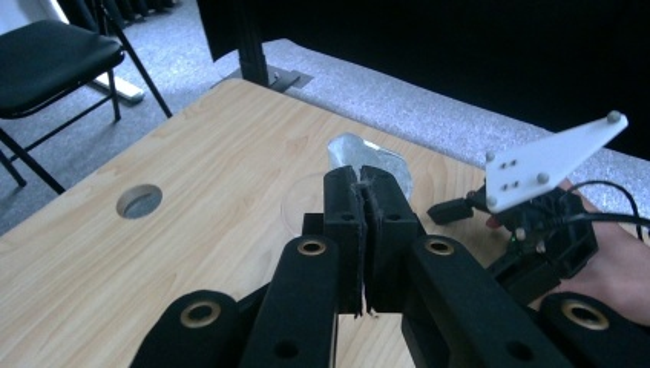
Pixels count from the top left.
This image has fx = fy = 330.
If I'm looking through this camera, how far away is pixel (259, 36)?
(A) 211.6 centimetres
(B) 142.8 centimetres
B
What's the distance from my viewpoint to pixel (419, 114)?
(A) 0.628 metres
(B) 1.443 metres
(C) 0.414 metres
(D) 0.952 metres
B
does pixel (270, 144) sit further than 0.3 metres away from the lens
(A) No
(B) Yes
B
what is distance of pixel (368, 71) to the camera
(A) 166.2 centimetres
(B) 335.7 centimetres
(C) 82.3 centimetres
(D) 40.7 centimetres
A
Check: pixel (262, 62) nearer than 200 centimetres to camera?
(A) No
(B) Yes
B
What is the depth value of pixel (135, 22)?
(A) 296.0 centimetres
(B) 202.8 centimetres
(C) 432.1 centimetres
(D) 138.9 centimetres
B
